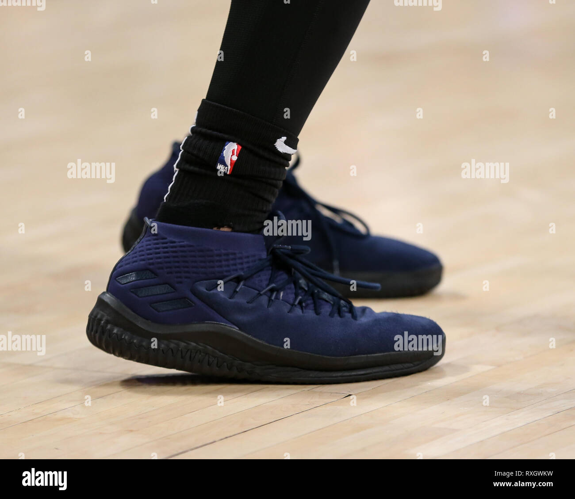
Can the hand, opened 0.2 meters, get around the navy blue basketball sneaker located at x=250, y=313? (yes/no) Yes.
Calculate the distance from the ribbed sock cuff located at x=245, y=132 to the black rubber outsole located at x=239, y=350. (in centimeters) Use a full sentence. From the ribbed sock cuff located at x=245, y=132 to the black rubber outsole located at x=239, y=350 it is 20.0 centimeters.
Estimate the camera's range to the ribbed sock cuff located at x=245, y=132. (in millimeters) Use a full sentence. Along the camera's viewing axis, the ribbed sock cuff located at x=245, y=132 is 1086 millimeters out.
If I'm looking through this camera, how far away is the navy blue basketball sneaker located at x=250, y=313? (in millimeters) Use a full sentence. In this image, the depth of the navy blue basketball sneaker located at x=250, y=313 is roughly 1119 millimeters.
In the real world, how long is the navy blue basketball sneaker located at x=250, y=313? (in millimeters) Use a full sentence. Tip to tip, the navy blue basketball sneaker located at x=250, y=313 measures about 314 millimeters.
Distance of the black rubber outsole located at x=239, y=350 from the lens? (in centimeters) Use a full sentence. Relative to the camera, the black rubber outsole located at x=239, y=350 sits at a depth of 111.4 centimeters.
